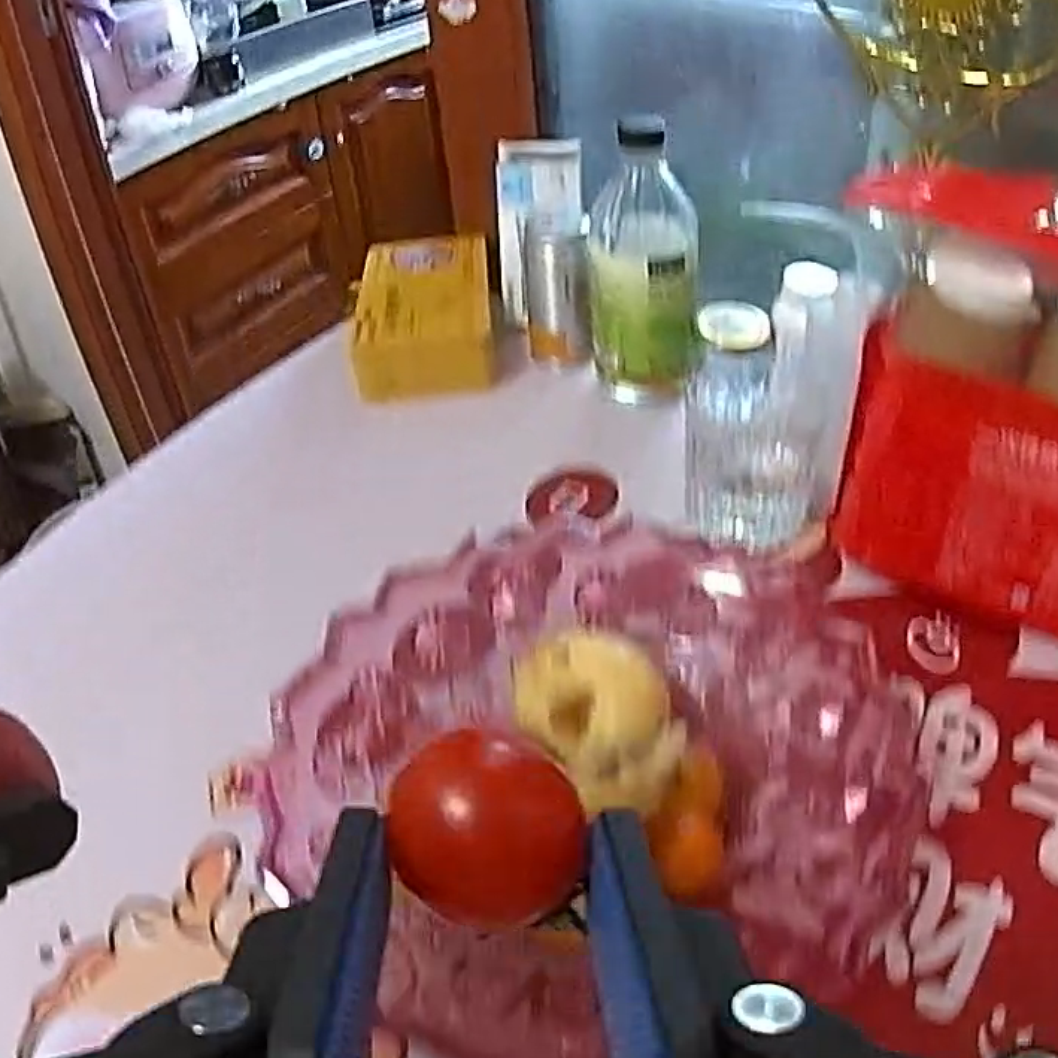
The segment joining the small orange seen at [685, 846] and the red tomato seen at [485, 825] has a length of 272 mm.
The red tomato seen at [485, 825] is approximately 26 mm in width.
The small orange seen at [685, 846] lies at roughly 358 mm from the camera.
